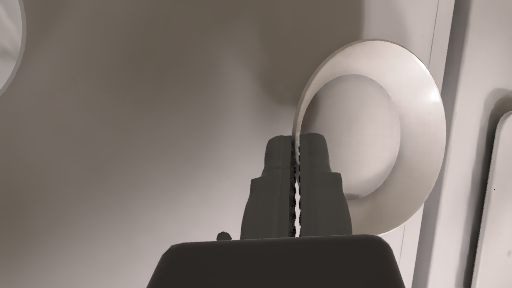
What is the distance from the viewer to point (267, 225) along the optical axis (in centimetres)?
10.5

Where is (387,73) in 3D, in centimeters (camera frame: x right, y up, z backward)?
(7.2, 3.8, -20.1)

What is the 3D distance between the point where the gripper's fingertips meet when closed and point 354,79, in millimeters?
60

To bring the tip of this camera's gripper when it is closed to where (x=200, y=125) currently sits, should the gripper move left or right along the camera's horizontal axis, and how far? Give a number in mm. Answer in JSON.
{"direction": "left", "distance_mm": 50}

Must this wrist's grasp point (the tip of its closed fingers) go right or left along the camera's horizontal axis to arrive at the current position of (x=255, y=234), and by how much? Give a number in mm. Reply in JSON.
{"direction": "left", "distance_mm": 19}

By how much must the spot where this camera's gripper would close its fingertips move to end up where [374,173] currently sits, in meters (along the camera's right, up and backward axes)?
(0.049, -0.014, -0.043)

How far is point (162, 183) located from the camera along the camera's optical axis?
0.202 metres

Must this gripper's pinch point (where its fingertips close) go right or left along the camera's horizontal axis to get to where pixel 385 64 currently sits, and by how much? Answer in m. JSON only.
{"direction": "right", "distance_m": 0.050}

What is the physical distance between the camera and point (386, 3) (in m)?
0.258

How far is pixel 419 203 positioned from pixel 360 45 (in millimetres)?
92

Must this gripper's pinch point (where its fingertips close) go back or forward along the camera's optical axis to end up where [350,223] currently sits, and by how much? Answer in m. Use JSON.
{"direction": "back", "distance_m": 0.066}

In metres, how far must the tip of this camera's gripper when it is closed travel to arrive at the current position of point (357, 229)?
0.055

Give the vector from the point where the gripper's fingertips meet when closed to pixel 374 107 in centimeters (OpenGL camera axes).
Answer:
(4.8, 2.4, -3.9)

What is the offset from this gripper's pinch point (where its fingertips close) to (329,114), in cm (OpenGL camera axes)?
(2.0, 1.9, -2.6)

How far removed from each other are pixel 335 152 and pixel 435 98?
0.063 m

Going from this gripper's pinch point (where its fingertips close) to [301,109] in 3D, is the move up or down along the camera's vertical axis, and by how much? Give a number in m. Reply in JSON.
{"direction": "up", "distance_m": 0.019}

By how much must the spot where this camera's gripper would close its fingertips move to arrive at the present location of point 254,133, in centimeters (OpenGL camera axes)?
(-2.0, 1.0, -5.6)

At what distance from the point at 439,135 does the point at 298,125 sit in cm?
9.1

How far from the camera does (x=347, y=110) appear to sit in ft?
0.652

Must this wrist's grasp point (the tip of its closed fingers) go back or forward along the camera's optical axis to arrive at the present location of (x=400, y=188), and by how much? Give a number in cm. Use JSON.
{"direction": "forward", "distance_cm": 4.1}
